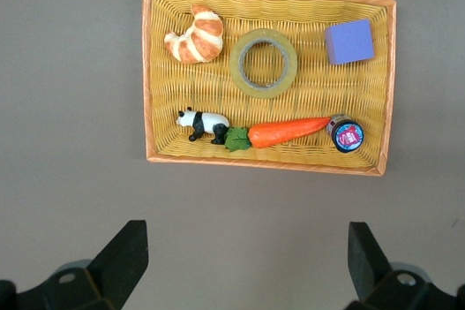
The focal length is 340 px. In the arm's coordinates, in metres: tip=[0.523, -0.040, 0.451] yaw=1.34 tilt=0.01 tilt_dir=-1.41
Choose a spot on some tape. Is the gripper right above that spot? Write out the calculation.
Tape: pixel (271, 36)
Spot straight below the gripper: (266, 126)
Offset right in the picture: about 0.013 m
Offset up in the picture: about 0.148 m
Picture right, in the arm's axes = (cos(yaw), sin(yaw)) = (cos(1.34), sin(1.34)) = (0.229, 0.973)
Picture up, in the arm's axes = (-sin(yaw), cos(yaw)) = (-0.973, 0.229)
Move = offset right * picture right + offset up * picture up = 0.013 * (0.229, 0.973) + 0.148 * (-0.973, 0.229) = (-0.141, 0.047) m
Goal = tip + move = (0.523, -0.040) + (-0.141, 0.047) = (0.382, 0.007) m
Length of the move = sqrt((-0.141)^2 + 0.047^2) = 0.149 m
Lined up (within 0.02 m)? 0.149 >= 0.02, so no
